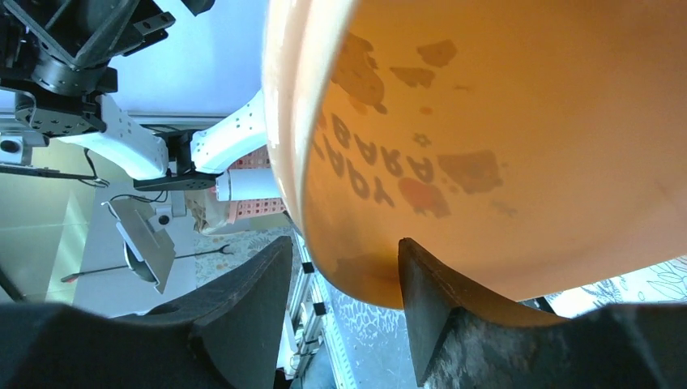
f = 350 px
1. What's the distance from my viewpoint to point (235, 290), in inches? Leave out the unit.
3.4
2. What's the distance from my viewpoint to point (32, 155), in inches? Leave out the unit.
28.1
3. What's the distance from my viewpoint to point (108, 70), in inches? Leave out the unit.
14.5
